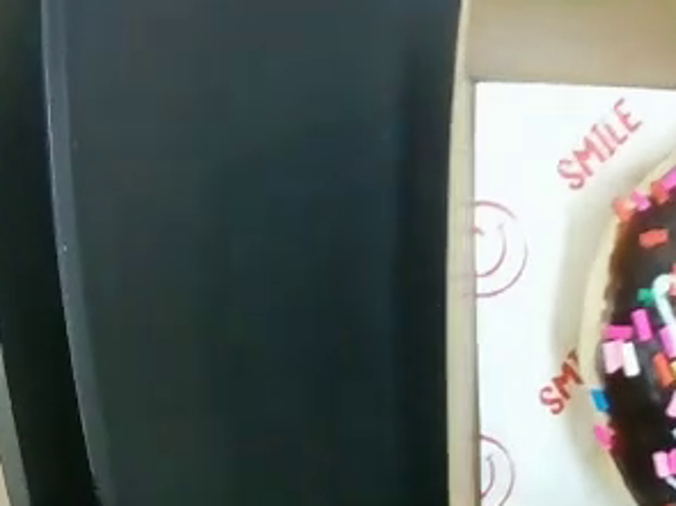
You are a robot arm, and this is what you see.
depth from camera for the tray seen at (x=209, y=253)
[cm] 16.2 centimetres
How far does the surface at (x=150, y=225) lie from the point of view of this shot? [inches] 6.3 inches
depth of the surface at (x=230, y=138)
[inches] 6.3 inches
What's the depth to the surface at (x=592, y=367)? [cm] 14.0 centimetres
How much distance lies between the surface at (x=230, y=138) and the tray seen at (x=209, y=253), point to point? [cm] 2.2 centimetres
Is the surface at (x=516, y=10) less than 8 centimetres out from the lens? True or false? false
